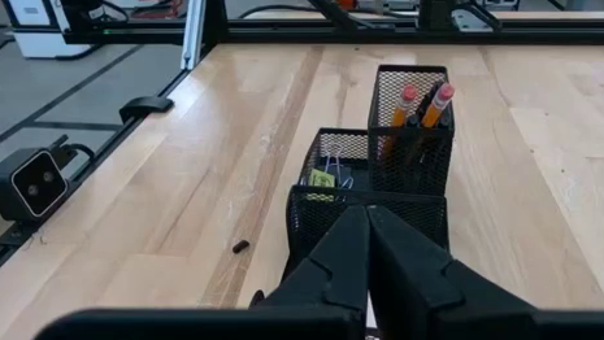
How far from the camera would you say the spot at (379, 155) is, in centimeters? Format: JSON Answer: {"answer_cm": 27.1}
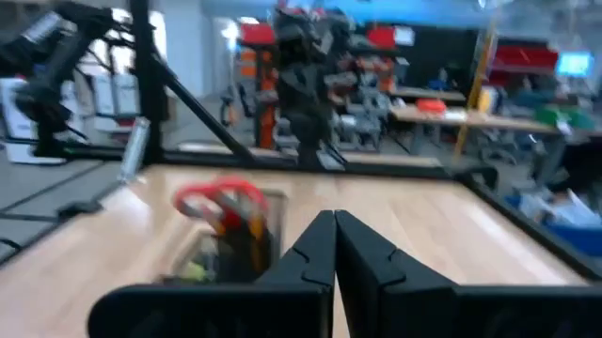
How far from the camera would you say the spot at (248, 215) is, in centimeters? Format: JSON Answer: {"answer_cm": 26.2}
